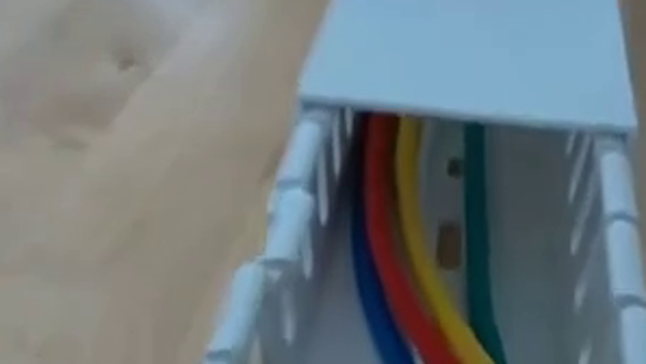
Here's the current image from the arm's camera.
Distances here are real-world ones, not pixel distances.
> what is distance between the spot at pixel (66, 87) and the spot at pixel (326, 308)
Roughly 0.106 meters.
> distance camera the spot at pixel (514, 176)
The spot at pixel (514, 176) sits about 0.160 meters away.
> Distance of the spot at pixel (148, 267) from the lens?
The depth is 0.146 meters.
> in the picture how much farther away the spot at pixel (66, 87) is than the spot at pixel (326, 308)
It's 0.066 meters farther away.
